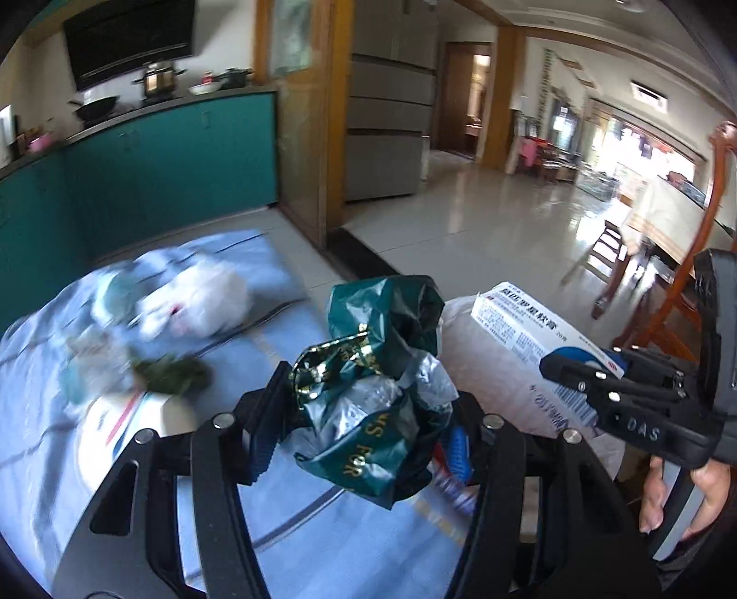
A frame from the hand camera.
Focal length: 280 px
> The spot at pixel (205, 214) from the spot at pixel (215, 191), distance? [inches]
5.8 inches
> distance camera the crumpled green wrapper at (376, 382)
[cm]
8.4 centimeters
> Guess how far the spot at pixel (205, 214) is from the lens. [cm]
145.5 centimeters
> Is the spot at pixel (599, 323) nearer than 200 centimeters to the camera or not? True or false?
True
